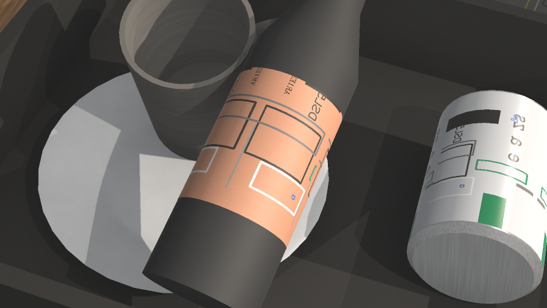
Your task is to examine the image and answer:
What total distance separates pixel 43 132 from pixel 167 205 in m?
0.104

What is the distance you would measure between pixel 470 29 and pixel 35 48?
290 millimetres

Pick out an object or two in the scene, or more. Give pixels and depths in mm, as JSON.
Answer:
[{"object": "can", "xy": [484, 200], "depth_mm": 416}, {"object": "mug", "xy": [186, 58], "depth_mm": 520}]

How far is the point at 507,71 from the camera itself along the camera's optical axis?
0.551 m

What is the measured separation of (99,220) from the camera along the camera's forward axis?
1.531 feet

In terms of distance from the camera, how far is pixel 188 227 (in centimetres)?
36.6

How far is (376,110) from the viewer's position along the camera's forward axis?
1.806 ft

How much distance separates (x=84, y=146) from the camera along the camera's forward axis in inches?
19.62

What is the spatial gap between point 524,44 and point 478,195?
159mm

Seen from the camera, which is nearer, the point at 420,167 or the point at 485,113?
the point at 485,113

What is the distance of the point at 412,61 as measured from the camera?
0.571 m

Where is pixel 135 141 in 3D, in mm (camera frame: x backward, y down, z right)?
(-513, -8, -91)

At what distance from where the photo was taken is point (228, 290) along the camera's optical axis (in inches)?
14.03

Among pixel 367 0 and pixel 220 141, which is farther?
pixel 367 0

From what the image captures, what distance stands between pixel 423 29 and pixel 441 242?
185mm

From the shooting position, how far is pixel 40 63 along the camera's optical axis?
1.675ft

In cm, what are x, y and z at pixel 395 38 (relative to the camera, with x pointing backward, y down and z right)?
(-56.1, -8.3, 8.8)

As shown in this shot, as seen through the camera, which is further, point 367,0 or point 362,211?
point 367,0
